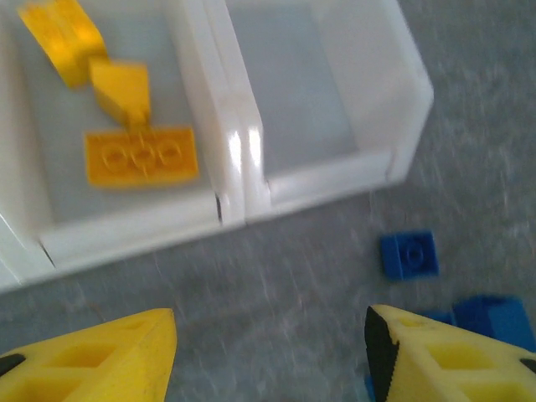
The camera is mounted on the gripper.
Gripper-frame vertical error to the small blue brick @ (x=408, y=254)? Down 2.5 inches
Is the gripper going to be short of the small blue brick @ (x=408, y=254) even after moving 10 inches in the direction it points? No
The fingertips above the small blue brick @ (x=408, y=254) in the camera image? No
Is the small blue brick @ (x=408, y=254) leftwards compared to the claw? No
